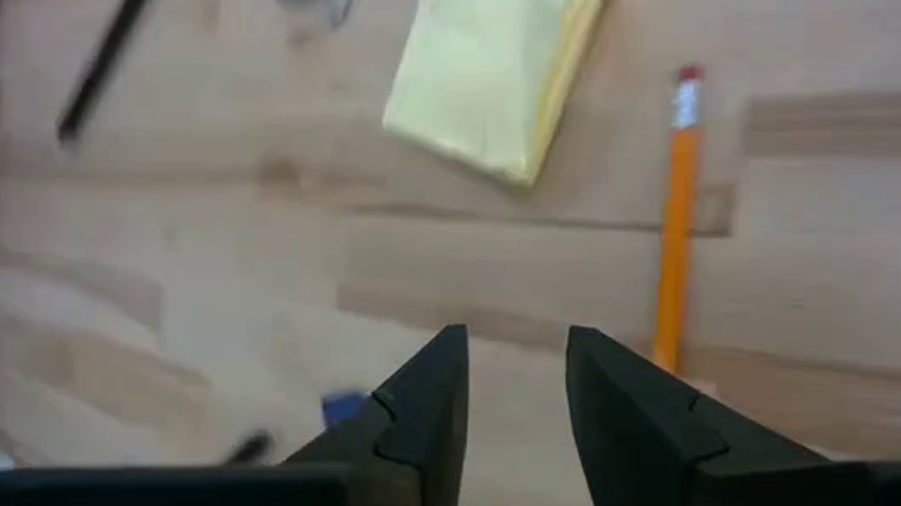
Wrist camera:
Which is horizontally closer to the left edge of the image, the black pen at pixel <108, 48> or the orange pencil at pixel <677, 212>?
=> the black pen
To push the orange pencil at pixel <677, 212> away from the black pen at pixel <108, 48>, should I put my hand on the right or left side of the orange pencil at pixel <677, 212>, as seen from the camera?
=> left
